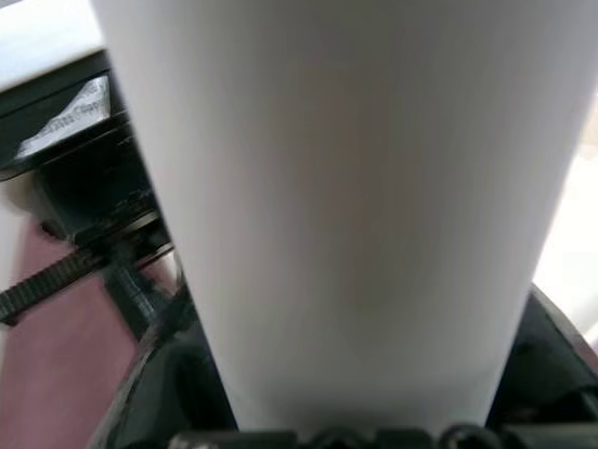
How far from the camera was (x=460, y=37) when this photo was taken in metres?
0.041

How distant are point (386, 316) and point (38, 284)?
127mm

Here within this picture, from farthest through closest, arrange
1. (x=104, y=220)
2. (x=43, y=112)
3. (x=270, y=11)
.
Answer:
(x=104, y=220)
(x=43, y=112)
(x=270, y=11)

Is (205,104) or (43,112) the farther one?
(43,112)

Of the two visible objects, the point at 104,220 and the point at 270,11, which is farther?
the point at 104,220

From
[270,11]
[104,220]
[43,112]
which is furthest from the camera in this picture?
[104,220]

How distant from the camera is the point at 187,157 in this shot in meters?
0.052

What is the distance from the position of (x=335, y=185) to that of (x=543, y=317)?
0.046 m

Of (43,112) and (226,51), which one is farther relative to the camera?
(43,112)

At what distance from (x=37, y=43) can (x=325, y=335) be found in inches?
3.00

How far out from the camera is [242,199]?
52 mm

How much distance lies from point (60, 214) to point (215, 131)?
83 mm

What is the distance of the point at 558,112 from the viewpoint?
47mm

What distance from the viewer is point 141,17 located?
4.4cm

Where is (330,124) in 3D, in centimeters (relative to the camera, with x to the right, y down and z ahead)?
(0.3, -1.0, 4.5)

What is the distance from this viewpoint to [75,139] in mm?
90

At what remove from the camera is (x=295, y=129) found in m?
0.045

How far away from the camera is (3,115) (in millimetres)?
79

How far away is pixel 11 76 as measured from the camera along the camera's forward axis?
7.9 centimetres

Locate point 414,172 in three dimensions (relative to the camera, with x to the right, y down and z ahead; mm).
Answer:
(12, -6, 47)

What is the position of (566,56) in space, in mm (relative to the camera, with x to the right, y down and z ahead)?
(28, -17, 44)

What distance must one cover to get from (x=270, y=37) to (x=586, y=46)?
33 millimetres

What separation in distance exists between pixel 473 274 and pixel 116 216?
0.103 m
